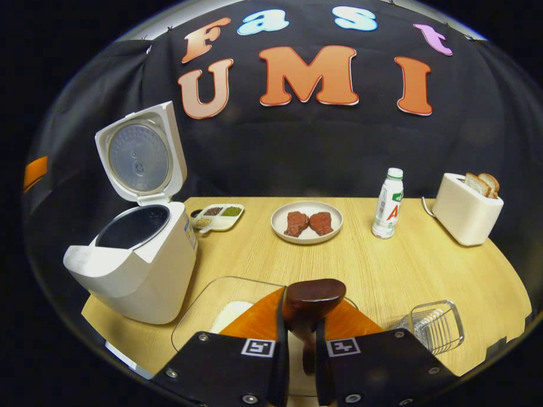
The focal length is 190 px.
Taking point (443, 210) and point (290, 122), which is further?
point (290, 122)

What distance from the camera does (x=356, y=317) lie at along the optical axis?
8.6 centimetres

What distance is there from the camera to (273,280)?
0.360 metres

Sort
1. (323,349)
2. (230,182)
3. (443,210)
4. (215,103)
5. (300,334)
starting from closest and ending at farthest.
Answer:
(323,349)
(300,334)
(443,210)
(215,103)
(230,182)

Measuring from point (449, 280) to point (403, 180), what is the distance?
0.528 m

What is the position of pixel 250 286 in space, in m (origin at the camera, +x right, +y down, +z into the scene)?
(-0.048, 0.190, 0.348)

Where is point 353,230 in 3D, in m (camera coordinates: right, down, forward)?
(0.226, 0.084, 0.481)

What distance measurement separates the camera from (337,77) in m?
0.516

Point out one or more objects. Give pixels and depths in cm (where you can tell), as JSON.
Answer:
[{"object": "rice cooker", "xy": [147, 273], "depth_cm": 22.0}, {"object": "wooden table", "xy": [367, 267], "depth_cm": 34.2}, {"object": "wooden spoon", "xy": [313, 294], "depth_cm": 8.0}, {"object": "wire chopstick holder", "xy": [437, 326]}, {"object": "white bottle", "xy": [388, 203], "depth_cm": 37.9}]

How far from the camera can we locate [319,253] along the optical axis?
1.370 ft

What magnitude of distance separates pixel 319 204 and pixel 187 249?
422 millimetres

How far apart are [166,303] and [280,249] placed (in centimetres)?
30.4

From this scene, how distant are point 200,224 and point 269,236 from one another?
0.859 feet

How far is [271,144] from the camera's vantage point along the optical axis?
2.473 feet

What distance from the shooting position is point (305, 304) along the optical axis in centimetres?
7.8

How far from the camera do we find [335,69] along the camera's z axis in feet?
1.638

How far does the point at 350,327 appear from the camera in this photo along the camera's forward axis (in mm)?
76

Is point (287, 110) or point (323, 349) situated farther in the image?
point (287, 110)
